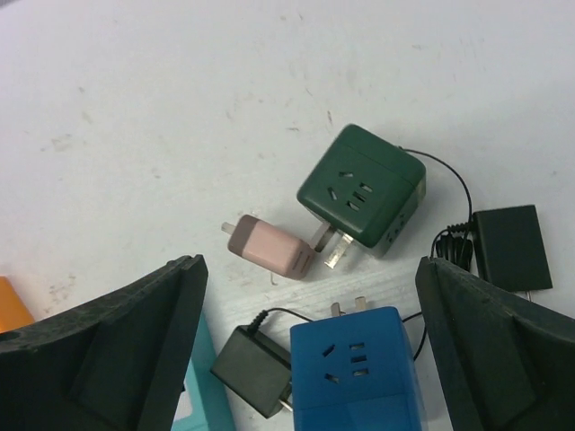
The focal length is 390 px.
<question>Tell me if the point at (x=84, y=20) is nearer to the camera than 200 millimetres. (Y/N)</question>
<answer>N</answer>
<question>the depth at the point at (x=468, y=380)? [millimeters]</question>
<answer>98</answer>
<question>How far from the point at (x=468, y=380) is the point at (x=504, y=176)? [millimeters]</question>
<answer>189</answer>
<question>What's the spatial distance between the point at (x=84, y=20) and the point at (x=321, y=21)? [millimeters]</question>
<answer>263</answer>
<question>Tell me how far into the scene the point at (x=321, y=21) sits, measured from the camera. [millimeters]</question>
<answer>325</answer>
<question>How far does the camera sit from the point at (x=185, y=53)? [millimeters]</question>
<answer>364</answer>
